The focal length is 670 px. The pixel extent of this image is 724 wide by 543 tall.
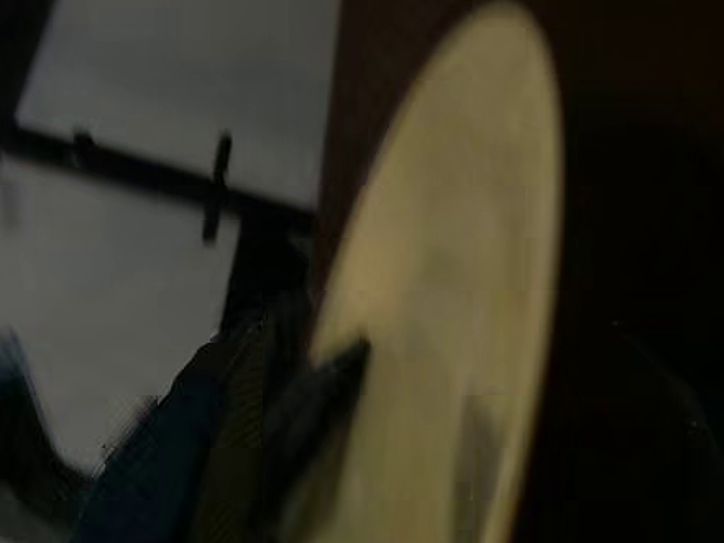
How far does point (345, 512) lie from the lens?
0.20 metres

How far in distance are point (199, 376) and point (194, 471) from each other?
0.058ft

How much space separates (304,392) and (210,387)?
14.7 centimetres

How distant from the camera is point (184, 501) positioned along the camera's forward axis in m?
0.07

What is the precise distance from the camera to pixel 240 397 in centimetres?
9.1

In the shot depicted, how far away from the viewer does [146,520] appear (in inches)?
2.66

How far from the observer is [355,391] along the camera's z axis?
9.15 inches

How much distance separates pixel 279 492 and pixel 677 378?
16.0 centimetres

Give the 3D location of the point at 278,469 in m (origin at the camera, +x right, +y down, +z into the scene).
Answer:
(-0.028, 0.066, 0.222)

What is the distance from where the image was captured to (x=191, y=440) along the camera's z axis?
0.08m

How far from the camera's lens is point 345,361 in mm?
231

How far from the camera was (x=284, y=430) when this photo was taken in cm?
22.6

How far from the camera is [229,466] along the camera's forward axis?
8.5 cm

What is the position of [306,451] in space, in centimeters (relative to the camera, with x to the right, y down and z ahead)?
(-1.9, 6.0, 22.3)

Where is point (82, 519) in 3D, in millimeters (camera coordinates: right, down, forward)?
(-30, 26, 71)
